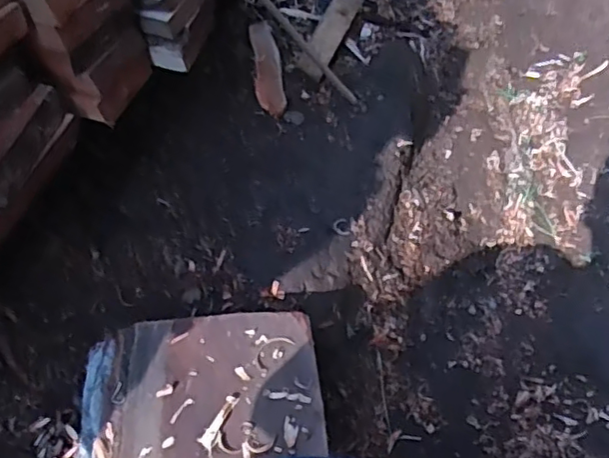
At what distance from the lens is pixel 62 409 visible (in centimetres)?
84.3

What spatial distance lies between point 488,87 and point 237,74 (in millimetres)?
556

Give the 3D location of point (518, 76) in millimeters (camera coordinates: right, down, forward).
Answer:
(474, -337, 1329)

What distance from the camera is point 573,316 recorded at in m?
0.973

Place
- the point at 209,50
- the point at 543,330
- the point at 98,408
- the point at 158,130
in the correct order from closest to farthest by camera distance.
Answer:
the point at 98,408
the point at 543,330
the point at 158,130
the point at 209,50

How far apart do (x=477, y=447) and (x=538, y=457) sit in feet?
0.284

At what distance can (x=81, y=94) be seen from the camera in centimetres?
80.0

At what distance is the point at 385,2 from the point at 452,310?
746 mm

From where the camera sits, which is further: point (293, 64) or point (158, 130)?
point (293, 64)

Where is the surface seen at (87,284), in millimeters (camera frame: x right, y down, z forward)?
(-338, 86, 935)

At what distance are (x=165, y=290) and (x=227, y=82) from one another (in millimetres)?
445

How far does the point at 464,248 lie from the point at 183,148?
0.547 meters

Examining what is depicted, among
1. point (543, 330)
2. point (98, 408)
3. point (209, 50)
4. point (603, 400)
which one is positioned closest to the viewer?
point (98, 408)

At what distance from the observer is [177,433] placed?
0.746 meters

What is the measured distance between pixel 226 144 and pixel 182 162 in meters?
0.090

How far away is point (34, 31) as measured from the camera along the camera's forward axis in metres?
0.711

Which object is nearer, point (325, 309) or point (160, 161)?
point (325, 309)

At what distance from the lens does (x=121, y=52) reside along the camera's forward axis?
2.601 ft

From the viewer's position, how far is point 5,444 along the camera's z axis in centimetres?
81.7

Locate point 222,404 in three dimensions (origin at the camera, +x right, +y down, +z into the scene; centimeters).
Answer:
(-10.5, 22.3, 76.4)

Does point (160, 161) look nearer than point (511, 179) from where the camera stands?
Yes

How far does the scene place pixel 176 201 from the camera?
103.1 cm

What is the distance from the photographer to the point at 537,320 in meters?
0.999
